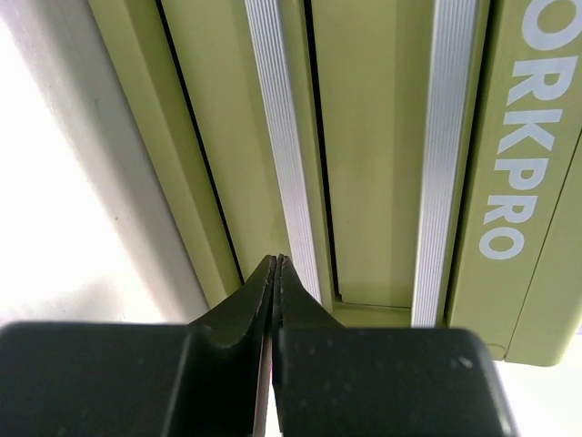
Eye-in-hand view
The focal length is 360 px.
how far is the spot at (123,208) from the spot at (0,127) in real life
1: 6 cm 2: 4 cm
1
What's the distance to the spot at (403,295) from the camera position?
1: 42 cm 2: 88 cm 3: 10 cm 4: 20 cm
4
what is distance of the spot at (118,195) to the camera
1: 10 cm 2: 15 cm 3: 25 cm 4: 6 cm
2
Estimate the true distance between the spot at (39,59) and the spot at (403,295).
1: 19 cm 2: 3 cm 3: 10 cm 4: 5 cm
1
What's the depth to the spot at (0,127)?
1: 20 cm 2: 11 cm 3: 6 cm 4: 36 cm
2
